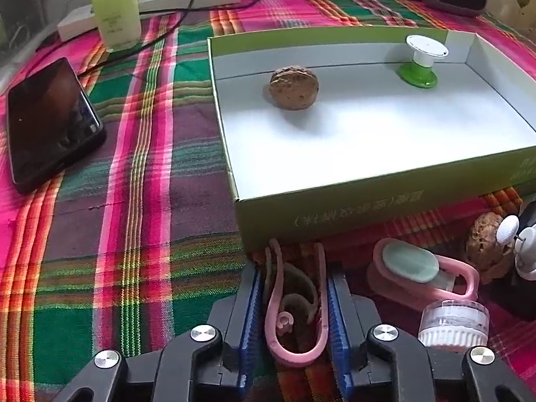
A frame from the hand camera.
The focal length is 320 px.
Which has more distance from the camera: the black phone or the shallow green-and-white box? the black phone
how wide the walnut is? 3.1 centimetres
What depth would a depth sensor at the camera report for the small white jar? 9.3 centimetres
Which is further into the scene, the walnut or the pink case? the walnut
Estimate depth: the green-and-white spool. 21.1 centimetres
